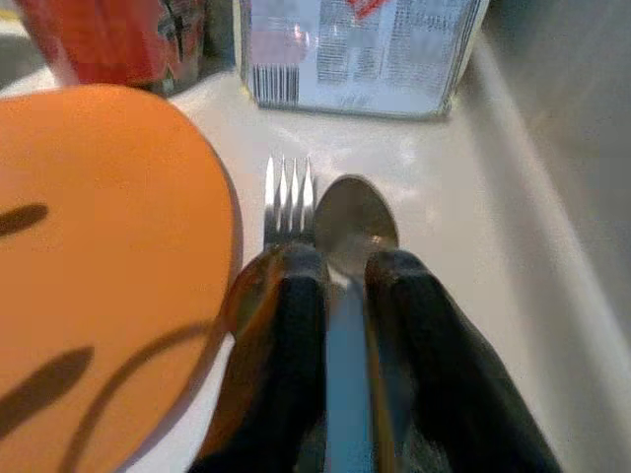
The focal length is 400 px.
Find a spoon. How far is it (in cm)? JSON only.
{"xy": [353, 224], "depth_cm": 18.3}
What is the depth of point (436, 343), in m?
0.064
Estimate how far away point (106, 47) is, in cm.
22.2
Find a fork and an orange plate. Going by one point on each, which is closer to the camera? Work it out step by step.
Fork: pixel (290, 204), depth ≈ 18.8 cm
Orange plate: pixel (119, 298), depth ≈ 14.3 cm
Depths: 14.3 < 18.8
Closer to the camera: orange plate
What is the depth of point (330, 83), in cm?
23.8
